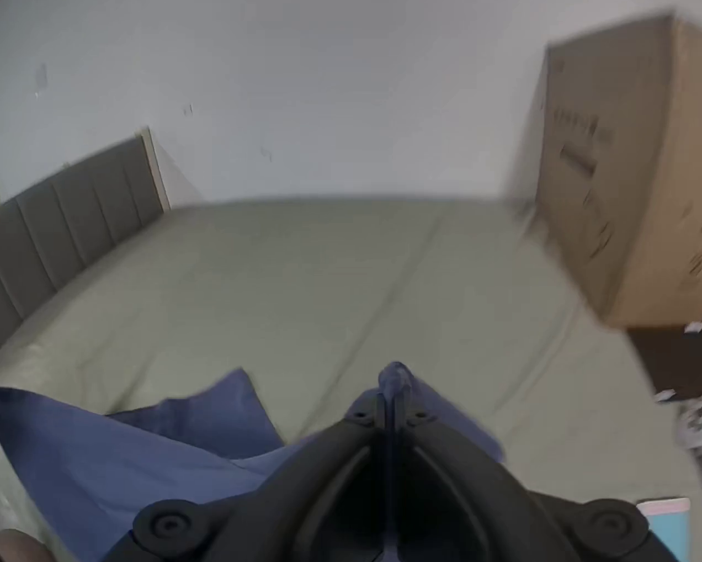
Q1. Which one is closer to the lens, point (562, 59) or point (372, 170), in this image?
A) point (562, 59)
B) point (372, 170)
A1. A

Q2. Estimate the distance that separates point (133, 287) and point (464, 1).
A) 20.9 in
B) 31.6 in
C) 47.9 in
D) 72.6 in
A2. C

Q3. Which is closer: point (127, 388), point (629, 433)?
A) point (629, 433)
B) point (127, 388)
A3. A

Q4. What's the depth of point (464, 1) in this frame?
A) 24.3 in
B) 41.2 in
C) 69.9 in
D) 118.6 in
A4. A

